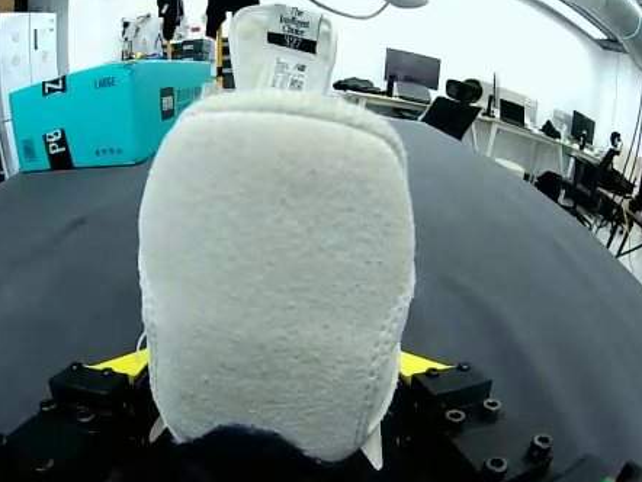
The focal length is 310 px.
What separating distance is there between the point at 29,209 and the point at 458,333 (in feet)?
1.44

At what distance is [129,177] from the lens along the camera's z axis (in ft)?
1.09

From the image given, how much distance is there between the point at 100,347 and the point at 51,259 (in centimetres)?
11.9

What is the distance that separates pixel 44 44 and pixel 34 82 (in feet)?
1.45

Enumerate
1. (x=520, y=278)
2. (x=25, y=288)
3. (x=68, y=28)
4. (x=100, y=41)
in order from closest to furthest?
(x=25, y=288), (x=520, y=278), (x=68, y=28), (x=100, y=41)

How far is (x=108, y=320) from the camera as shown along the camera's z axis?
140 millimetres

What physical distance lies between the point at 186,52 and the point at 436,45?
2572 mm

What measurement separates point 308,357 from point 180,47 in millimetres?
3050

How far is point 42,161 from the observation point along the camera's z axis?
13.56 inches

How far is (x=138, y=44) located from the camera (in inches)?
97.05

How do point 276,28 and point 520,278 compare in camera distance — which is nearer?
point 276,28

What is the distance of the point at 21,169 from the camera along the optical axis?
345 mm

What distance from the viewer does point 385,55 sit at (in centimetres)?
274.1

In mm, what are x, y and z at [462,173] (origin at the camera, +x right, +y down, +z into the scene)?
(238, -108, 462)

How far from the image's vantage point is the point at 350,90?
2510mm

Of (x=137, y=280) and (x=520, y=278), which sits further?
(x=520, y=278)

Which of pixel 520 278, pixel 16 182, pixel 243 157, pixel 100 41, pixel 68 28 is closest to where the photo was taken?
pixel 243 157

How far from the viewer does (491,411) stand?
63mm

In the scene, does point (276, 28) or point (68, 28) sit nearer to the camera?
point (276, 28)

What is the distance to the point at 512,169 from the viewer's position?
7.334 ft

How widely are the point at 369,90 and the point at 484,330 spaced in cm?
284.8

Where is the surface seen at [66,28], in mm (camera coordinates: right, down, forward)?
(-2533, -2264, 1746)

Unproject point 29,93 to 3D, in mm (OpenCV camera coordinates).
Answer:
(-458, -243, 279)
